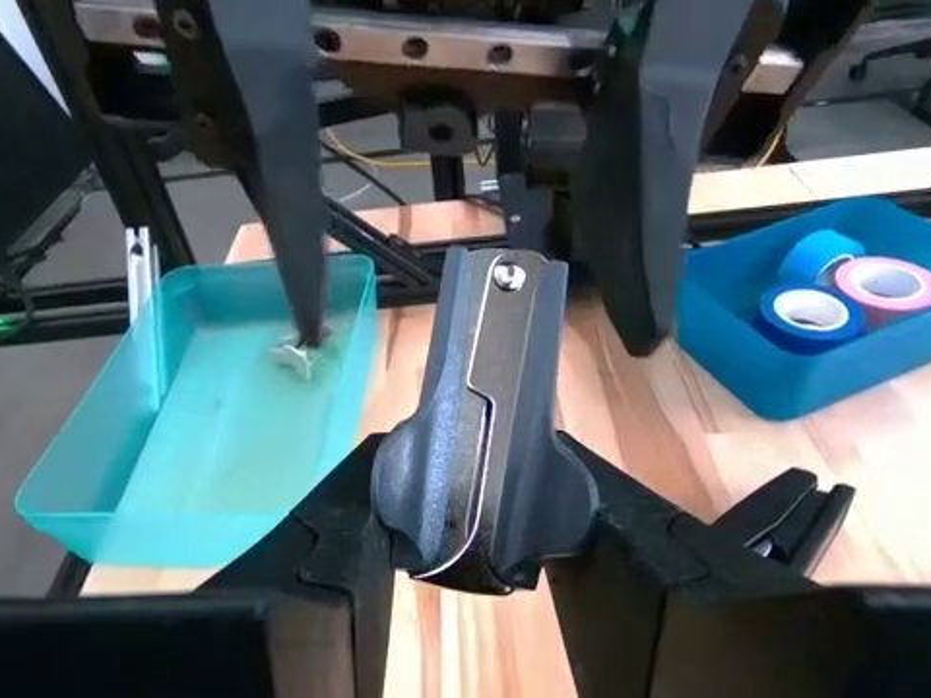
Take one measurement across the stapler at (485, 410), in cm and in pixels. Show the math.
Actual size ≈ 5.5 cm
Endpoints: (485, 249), (485, 592)
Apparent size = 592 − 249 = 343 px
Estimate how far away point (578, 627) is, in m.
0.081
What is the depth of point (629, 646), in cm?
6.7
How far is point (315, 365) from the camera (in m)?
0.527
